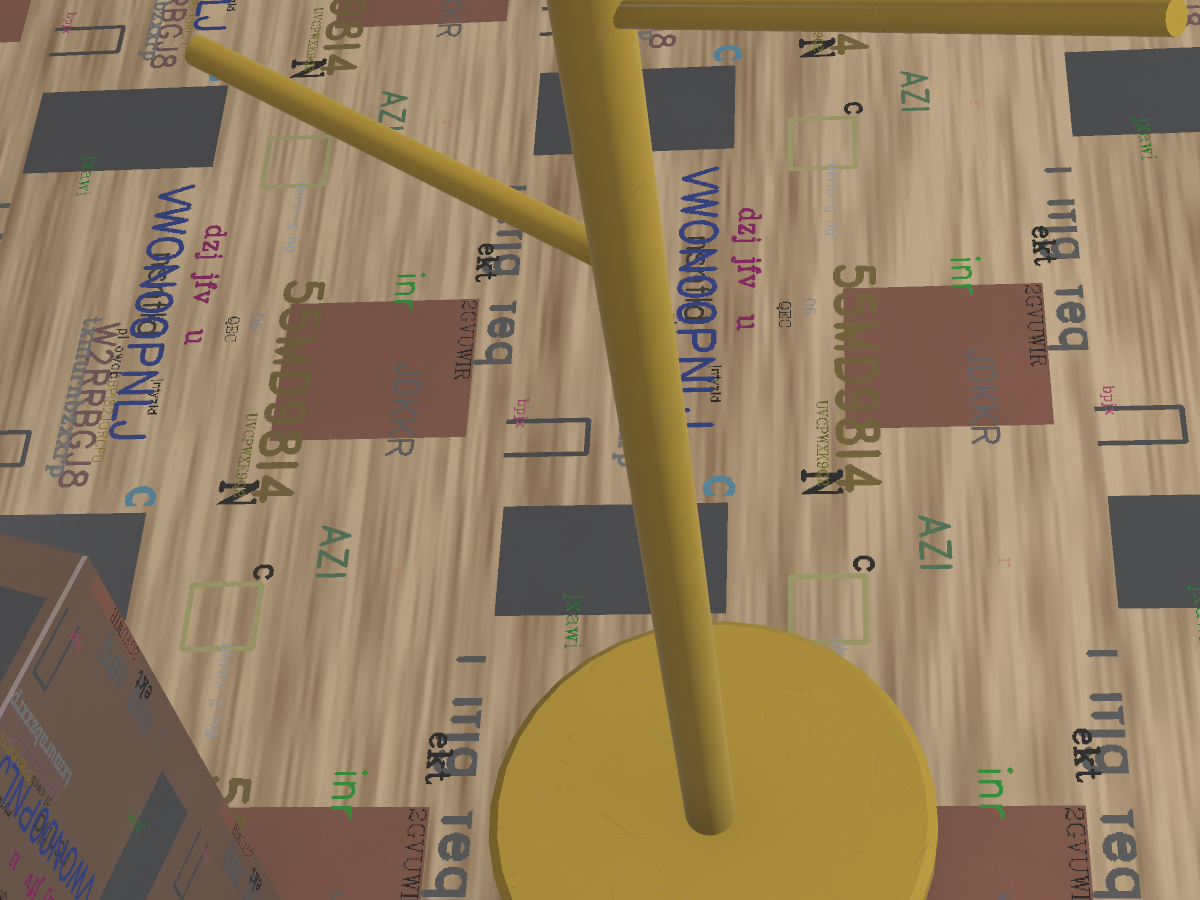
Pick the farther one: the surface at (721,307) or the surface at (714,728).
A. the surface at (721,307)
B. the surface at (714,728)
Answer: A
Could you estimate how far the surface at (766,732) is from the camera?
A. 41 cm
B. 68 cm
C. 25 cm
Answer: B
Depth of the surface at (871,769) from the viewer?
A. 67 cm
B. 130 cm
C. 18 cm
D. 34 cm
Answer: A
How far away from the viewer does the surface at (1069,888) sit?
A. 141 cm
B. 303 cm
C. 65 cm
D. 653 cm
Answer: C
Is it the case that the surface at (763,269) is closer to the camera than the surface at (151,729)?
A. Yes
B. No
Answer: B
